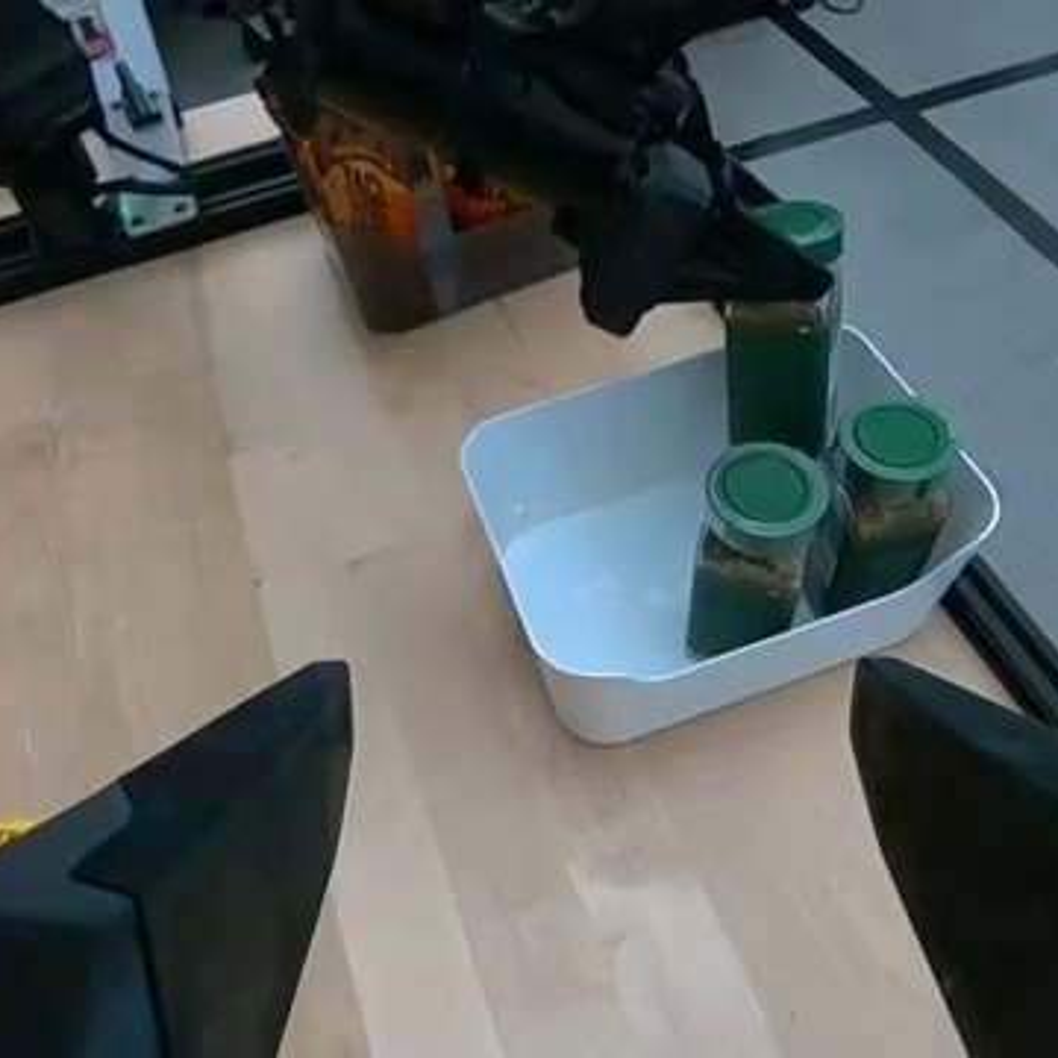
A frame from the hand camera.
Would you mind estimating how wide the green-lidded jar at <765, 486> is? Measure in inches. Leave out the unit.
1.5
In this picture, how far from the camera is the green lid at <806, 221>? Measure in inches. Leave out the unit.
14.9
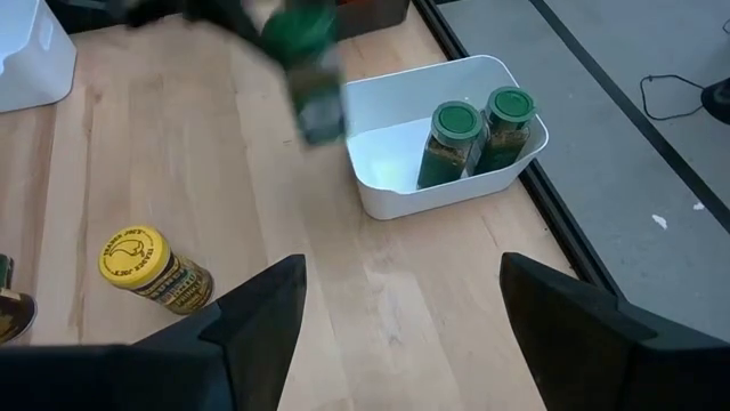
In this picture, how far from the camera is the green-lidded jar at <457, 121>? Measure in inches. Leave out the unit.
13.1
